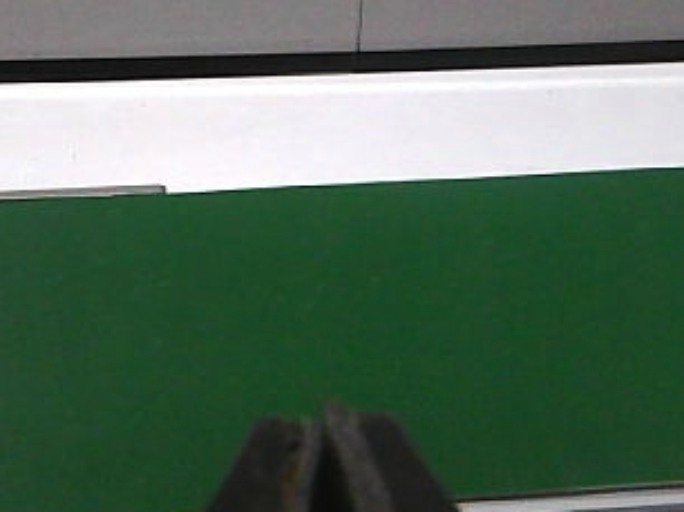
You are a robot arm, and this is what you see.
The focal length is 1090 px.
> Quick one: how much further out is the point at [463, 36] than the point at [528, 233]?
A: 8 inches B: 13 inches
A
> Quick one: how much further out is the point at [188, 43] than the point at [182, 276]?
A: 13 inches B: 8 inches
B
> Please determine how far apart the point at [316, 352] and the point at [528, 233] are.
A: 1 inch B: 2 inches C: 4 inches
C
> For this image, determine the depth of the point at [463, 256].
A: 33 inches B: 16 inches
B
> From this vantage point, how far off is the point at [316, 352]?
A: 15 inches B: 21 inches
A
> At what distance from the camera does the point at [191, 390] appear?
A: 4 inches B: 8 inches C: 14 inches D: 2 inches
C
> How far do you reckon the point at [191, 390] is from the point at [463, 36]?
A: 27 inches B: 13 inches C: 3 inches D: 6 inches
B
> Q: distance between the point at [188, 43] and the point at [182, 276]?
A: 5 inches B: 9 inches
B
